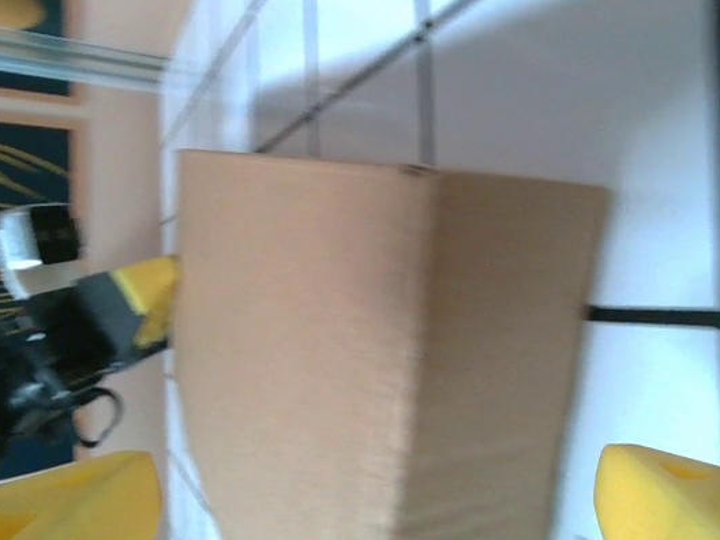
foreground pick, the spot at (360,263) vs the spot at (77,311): the spot at (360,263)
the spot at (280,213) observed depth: 17.2 centimeters
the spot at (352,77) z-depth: 24.4 centimeters
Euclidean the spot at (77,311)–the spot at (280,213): 24.1 centimeters
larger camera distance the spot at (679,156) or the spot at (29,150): the spot at (29,150)
